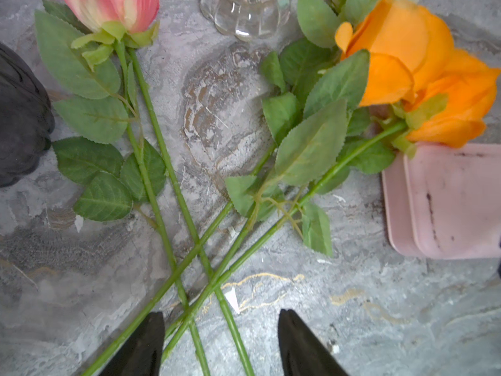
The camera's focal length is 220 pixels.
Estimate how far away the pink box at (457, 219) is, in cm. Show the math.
Physical size ≈ 8.1 cm
Opposite edges: (457, 149), (457, 258)
Size in pixels = 258 - 149 = 109 px
Depth = focal length · physical size / size in pixels = 220 · 8.1 / 109 = 16.3 cm
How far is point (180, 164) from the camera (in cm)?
17.8
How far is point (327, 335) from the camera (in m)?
0.175
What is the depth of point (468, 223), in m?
0.169
